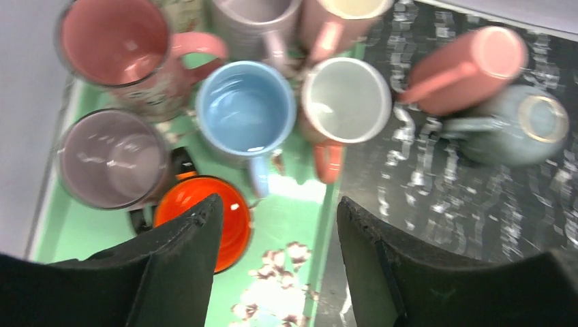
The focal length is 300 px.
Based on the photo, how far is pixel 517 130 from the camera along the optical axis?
12.63 inches

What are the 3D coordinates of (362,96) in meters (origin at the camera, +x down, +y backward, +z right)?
(-0.070, -0.294, 0.078)

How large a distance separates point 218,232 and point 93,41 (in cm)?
21.2

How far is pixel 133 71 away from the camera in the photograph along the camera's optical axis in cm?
27.8

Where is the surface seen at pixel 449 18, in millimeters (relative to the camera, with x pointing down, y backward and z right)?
(-215, -421, 240)

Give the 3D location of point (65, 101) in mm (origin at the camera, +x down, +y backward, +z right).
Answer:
(-78, -346, -259)

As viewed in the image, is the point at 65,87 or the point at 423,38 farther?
the point at 423,38

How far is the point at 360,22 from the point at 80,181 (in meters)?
0.294

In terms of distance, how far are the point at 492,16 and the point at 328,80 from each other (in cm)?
32.7

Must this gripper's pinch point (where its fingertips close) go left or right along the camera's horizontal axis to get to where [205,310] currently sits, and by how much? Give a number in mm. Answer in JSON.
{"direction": "left", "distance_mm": 29}

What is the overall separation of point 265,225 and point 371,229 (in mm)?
266

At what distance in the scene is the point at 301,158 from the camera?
36.5 centimetres

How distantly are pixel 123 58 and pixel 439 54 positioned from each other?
0.340m

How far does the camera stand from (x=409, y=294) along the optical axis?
63 mm

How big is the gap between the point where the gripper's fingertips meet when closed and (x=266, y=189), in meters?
0.137

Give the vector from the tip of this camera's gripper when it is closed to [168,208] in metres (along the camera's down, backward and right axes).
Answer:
(0.019, -0.108, -0.098)

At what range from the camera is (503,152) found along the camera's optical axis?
337mm

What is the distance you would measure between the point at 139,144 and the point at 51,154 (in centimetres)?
9.9

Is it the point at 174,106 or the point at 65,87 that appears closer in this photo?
the point at 174,106

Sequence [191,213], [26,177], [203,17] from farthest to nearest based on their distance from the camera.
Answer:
[26,177]
[203,17]
[191,213]

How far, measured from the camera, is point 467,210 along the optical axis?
1.294 feet

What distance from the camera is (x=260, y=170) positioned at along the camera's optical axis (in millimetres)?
281

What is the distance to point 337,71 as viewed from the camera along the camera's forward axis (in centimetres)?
28.3

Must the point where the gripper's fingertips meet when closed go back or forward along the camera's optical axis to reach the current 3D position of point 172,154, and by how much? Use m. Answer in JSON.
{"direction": "forward", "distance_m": 0.133}

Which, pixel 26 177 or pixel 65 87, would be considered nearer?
pixel 26 177

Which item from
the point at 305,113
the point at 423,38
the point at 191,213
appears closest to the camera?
the point at 191,213

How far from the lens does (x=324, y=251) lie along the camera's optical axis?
14.25 inches
